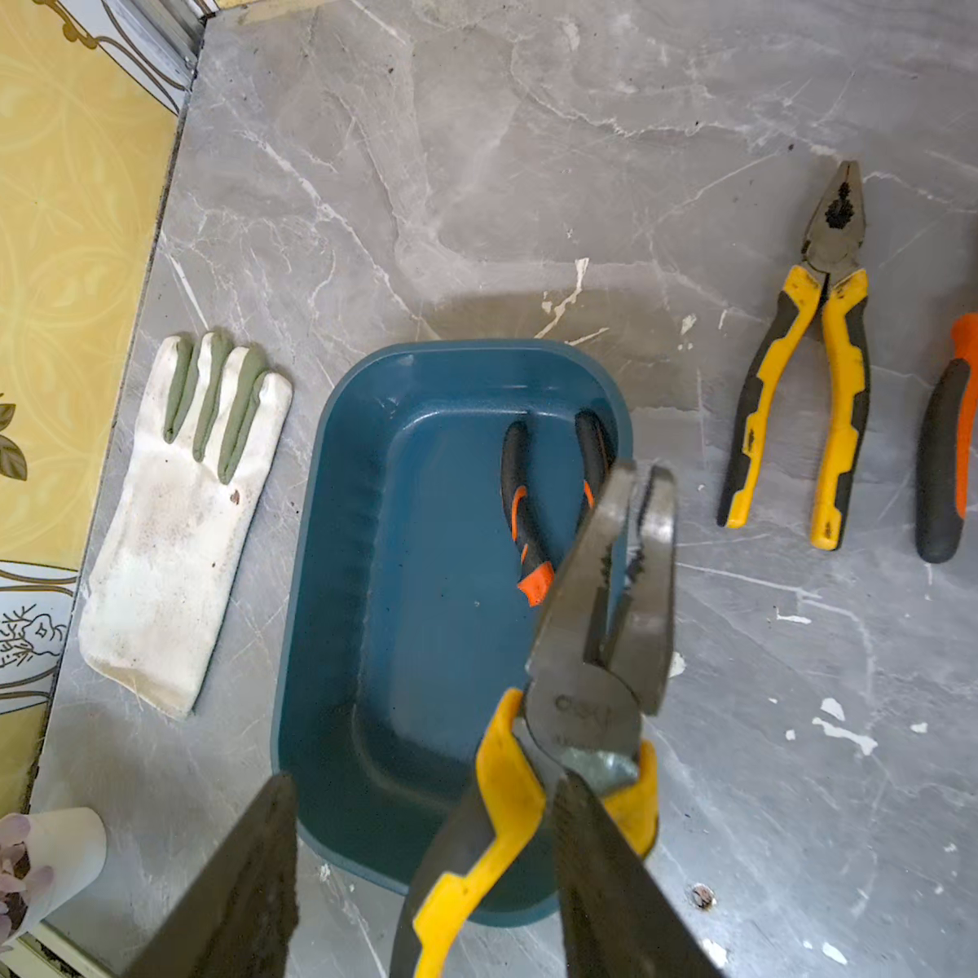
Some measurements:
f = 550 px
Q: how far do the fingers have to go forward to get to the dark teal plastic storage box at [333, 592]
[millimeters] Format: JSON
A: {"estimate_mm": 195}
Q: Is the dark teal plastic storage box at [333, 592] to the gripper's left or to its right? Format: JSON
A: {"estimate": "left"}
